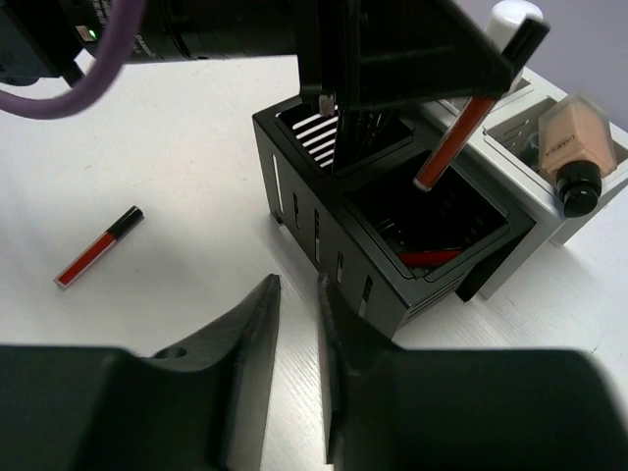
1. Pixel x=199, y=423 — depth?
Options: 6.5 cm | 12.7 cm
6.5 cm
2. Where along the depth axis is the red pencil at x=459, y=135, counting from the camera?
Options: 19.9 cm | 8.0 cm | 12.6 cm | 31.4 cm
19.9 cm
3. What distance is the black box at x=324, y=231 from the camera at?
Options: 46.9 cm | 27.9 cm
27.9 cm
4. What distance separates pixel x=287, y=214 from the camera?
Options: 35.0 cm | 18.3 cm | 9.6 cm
35.0 cm
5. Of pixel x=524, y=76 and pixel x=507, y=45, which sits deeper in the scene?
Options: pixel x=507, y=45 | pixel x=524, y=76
pixel x=524, y=76
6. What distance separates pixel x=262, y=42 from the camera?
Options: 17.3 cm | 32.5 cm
17.3 cm
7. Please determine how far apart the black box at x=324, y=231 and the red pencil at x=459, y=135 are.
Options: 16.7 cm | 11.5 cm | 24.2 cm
11.5 cm
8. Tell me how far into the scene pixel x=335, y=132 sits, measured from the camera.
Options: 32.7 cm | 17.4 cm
32.7 cm
